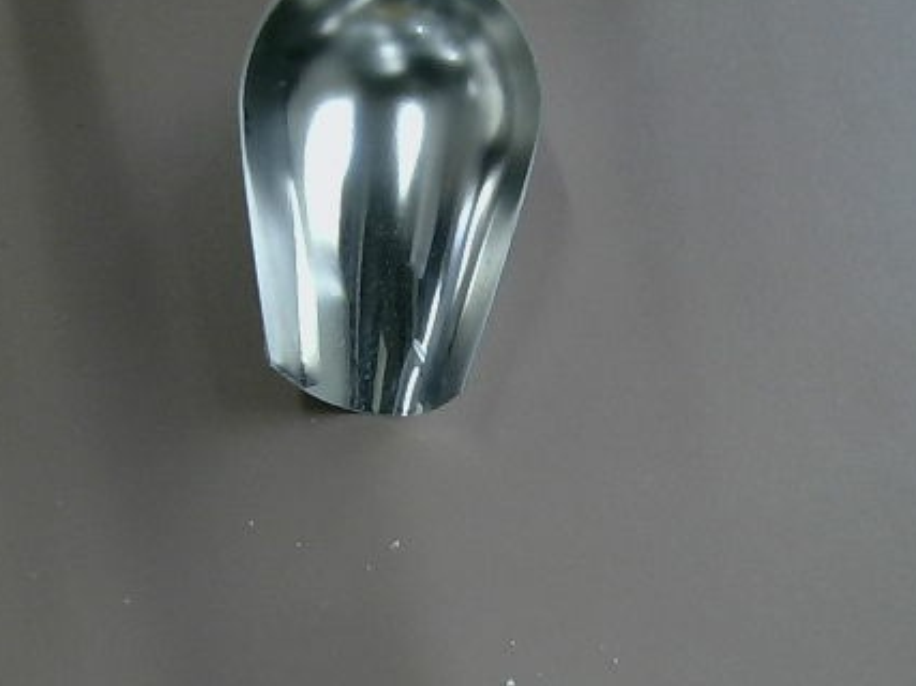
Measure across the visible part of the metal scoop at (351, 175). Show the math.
True span ≈ 9.3 cm
Edge pixels: (243, 175), (530, 175)
Apparent span = 530 - 243 = 287 px
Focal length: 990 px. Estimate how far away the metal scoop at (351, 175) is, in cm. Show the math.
Distance from the camera = focal length * true span / apparent span = 990 * 9.3 / 287 = 32.1 cm
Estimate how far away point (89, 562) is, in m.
0.362
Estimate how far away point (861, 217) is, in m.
0.341
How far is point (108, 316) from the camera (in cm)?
36.1
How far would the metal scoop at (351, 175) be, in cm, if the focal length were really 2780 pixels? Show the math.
Distance from the camera = focal length * true span / apparent span = 2780 * 9.3 / 287 = 90.1 cm
